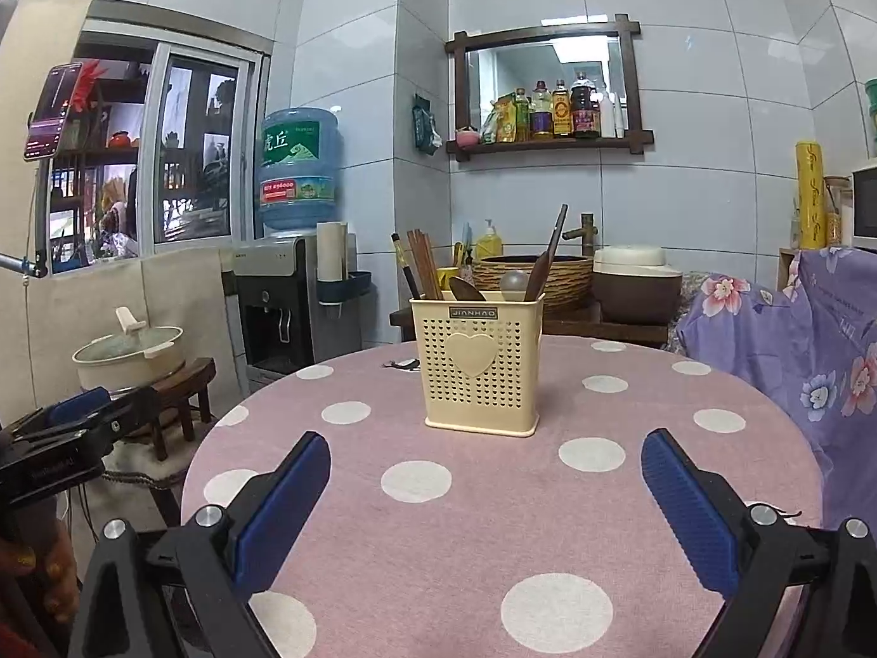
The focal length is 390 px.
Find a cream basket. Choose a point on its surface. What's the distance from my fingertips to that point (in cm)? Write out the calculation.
Where the fingertips would meet: pixel (488, 429), depth ~ 12.9 cm
Cream basket: pixel (483, 360), depth ~ 42.1 cm
Ahead = object depth - fingertip depth = 42.1 - 12.9 = 29.2 cm
Right of the fingertips ~ -0.3 cm
Down from the fingertips ~ 0.5 cm
Total distance = sqrt(ahead**2 + right**2 + down**2) = sqrt(29.2**2 + (-0.3)**2 + 0.5**2) = 29.2 cm
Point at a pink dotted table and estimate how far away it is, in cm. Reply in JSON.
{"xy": [485, 522], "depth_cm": 29.0}
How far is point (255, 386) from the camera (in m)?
1.153
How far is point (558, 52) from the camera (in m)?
1.234
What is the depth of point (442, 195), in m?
1.438
